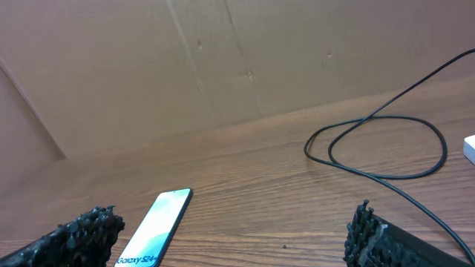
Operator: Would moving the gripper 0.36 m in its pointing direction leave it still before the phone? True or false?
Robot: False.
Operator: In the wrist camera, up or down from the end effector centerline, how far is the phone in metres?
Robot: 0.231 m down.
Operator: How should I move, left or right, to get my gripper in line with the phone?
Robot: Left.
